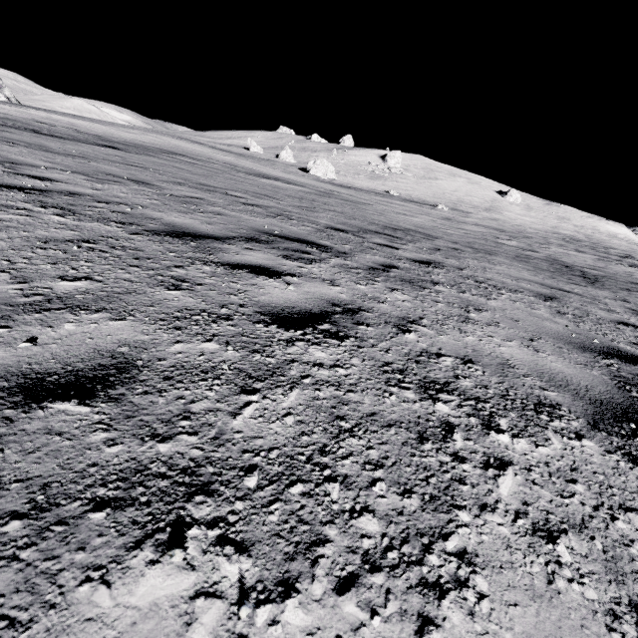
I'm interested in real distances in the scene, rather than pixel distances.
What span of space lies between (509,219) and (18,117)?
53500 millimetres

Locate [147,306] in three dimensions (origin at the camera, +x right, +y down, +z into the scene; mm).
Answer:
(-1044, -76, 1937)

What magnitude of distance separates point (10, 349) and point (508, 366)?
292 centimetres

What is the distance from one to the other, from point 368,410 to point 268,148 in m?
78.4

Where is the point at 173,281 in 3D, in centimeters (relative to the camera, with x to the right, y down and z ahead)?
(-108, -28, 237)

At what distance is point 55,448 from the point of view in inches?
38.9

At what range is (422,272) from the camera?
4871mm

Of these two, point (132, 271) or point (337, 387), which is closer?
point (337, 387)

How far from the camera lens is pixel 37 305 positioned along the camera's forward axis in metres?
1.67

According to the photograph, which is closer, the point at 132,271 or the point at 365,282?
the point at 132,271

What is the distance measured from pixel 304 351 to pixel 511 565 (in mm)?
1266

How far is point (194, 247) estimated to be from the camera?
10.7ft

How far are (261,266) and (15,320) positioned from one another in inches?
77.8

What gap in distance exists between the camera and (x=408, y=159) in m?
69.4

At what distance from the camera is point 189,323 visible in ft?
6.14

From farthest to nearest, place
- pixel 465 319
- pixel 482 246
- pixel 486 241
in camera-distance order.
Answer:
pixel 486 241 → pixel 482 246 → pixel 465 319

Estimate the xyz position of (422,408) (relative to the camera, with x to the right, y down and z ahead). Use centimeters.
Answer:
(53, 46, 164)

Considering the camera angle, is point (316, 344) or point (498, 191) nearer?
point (316, 344)

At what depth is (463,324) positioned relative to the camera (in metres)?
3.04

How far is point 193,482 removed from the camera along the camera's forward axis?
990 mm

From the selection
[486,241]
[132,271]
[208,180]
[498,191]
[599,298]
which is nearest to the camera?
[132,271]

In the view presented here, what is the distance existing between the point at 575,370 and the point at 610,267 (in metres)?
21.7

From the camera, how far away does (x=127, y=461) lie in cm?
100
